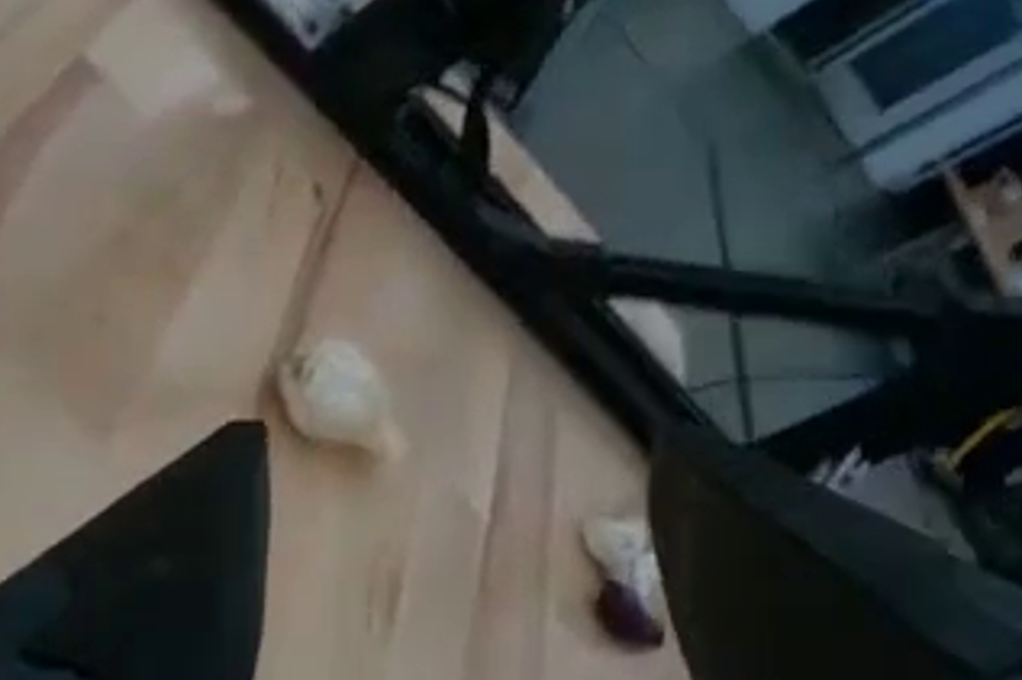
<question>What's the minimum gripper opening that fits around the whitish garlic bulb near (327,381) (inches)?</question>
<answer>The width across the whitish garlic bulb near (327,381) works out to 1.6 inches.</answer>
